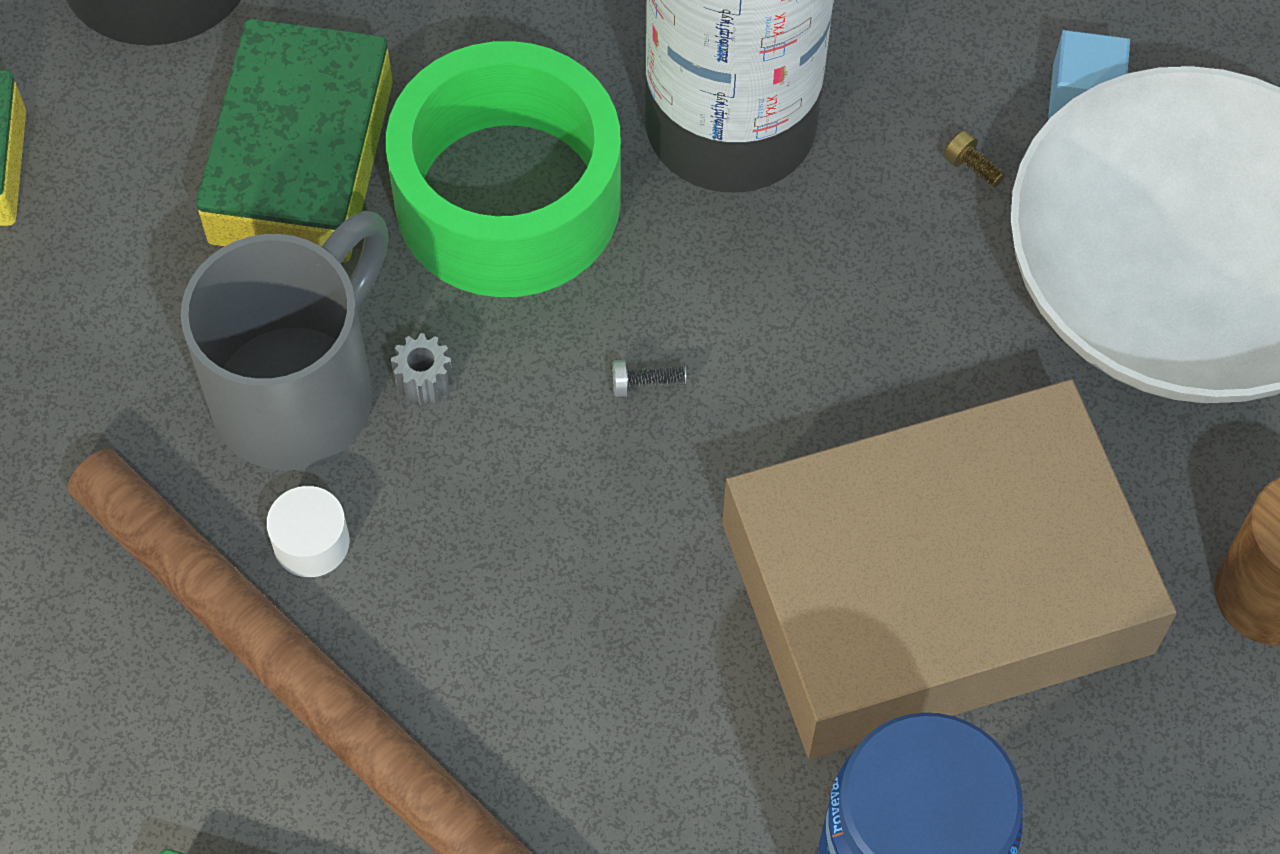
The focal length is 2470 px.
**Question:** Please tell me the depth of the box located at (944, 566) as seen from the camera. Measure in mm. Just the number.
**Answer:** 945

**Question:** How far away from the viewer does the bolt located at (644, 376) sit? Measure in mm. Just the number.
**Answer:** 1020

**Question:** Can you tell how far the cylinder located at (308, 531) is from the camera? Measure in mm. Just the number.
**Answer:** 976

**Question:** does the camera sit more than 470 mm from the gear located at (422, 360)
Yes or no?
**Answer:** yes

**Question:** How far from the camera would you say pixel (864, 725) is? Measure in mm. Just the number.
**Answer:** 940

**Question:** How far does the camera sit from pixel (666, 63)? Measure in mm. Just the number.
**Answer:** 1010

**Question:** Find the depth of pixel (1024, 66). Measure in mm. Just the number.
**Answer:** 1102

